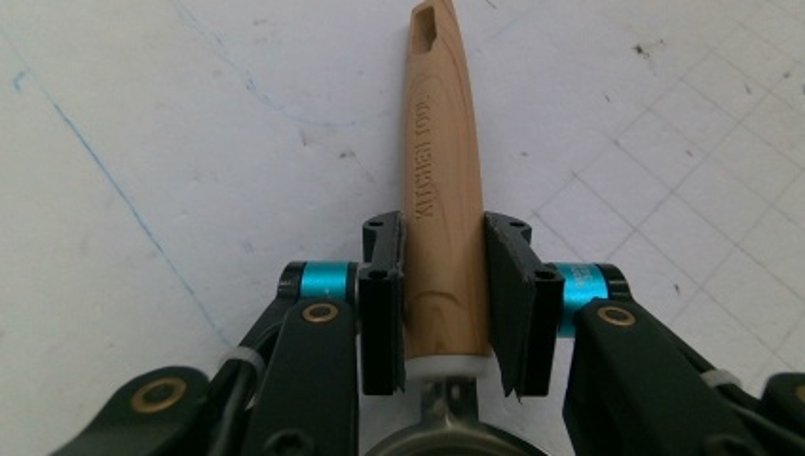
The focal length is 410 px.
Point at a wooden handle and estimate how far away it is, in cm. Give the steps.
Position in the image: (443, 202)
Opposite edges: (405, 179), (479, 178)
Size in the image = √((479 - 405)² + (179 - 178)²) = 74 px
Physical size ≈ 1.7 cm
Depth = focal length × physical size / size in the image = 410 × 1.7 / 74 = 9.4 cm
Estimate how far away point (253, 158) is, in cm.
13.2
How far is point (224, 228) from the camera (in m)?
0.12
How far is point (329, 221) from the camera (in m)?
0.12
